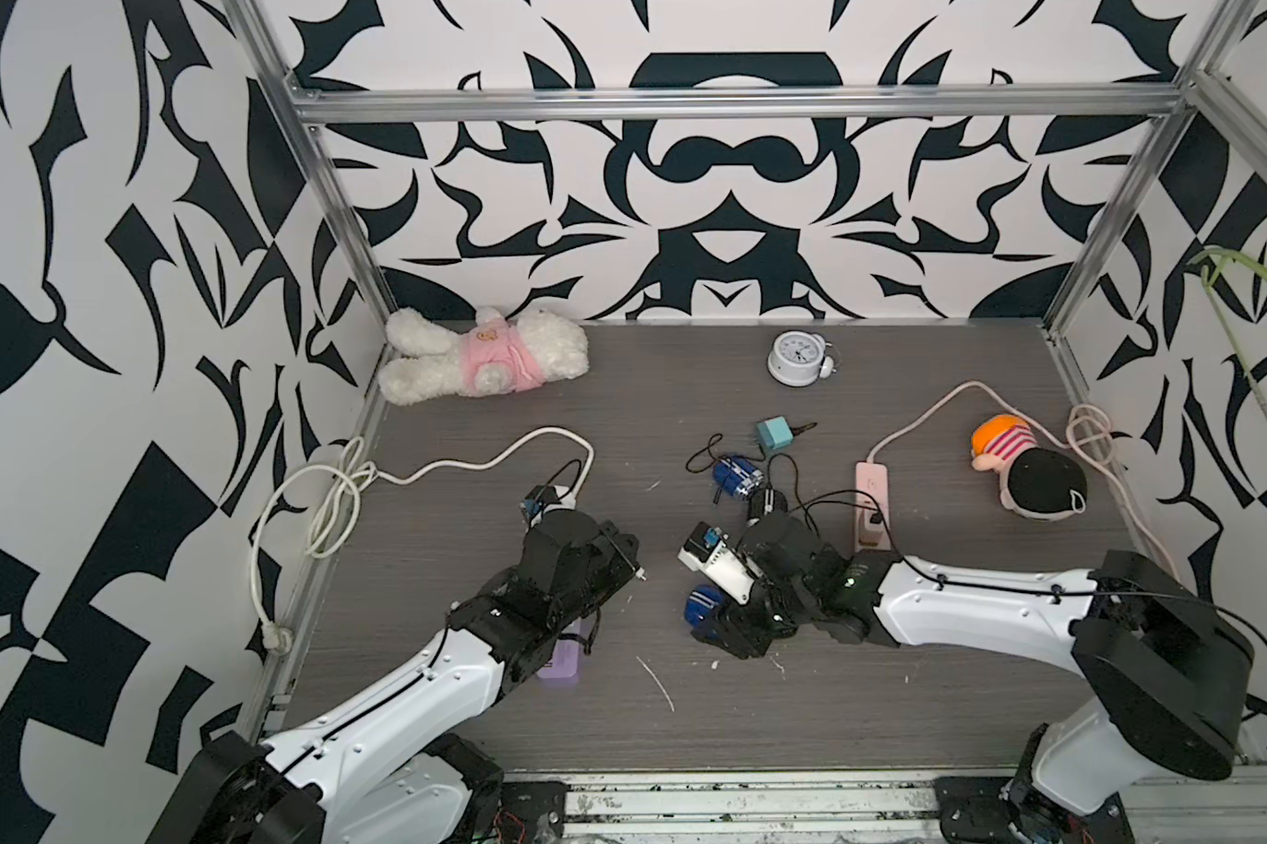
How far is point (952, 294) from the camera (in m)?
1.227
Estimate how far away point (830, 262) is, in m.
1.165
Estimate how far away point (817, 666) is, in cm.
86.0
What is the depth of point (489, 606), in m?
0.635
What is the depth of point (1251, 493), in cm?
84.5
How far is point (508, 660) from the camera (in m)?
0.589
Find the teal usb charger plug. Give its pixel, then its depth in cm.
(776, 432), 104.3 cm
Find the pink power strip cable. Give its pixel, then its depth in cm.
(1089, 429), 113.3 cm
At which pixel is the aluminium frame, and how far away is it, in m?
(1233, 835), 0.744 m
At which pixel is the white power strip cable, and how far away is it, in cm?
(274, 636), 88.9 cm
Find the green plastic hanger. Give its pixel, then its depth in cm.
(1207, 277), 88.7 cm
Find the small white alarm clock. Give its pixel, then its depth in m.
(795, 357), 1.126 m
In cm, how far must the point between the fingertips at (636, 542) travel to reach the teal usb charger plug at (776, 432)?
29.6
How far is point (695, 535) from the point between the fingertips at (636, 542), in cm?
12.6
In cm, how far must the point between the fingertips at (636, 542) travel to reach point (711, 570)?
13.0
